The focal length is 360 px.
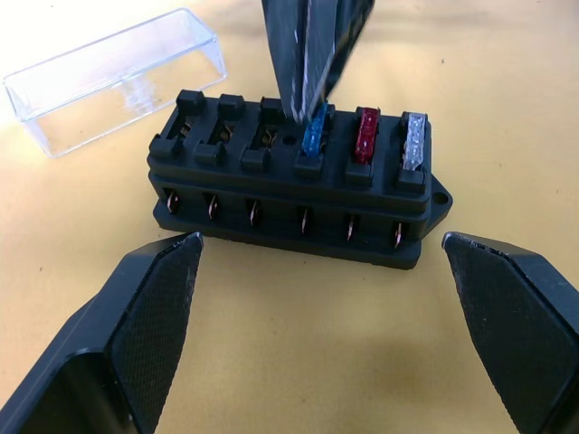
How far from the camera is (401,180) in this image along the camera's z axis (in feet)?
0.33

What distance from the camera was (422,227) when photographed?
0.360 feet

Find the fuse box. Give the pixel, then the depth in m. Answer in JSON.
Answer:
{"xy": [295, 185], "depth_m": 0.108}

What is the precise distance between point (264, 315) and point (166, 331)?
0.146ft

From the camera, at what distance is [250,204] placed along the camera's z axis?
12.0 centimetres

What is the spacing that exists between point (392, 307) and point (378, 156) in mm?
48

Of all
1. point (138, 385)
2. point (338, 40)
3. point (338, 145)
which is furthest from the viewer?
point (338, 145)

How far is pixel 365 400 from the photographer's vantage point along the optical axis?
3.84 inches

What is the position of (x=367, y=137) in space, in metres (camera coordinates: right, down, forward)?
(0.024, -0.023, 0.108)

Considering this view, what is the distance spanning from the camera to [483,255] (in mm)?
82

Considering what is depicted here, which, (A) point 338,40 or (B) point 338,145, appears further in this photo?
(B) point 338,145

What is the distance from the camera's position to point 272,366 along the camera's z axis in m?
0.10

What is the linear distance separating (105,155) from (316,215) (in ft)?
0.33

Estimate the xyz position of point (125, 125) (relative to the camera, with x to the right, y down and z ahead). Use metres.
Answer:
(-0.076, -0.041, 0.165)

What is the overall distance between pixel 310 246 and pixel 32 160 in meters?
0.13

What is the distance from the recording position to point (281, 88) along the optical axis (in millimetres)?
97

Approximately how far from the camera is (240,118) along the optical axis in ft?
0.41

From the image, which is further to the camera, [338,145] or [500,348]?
[338,145]

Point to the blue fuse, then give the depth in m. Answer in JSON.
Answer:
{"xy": [314, 140], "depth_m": 0.109}
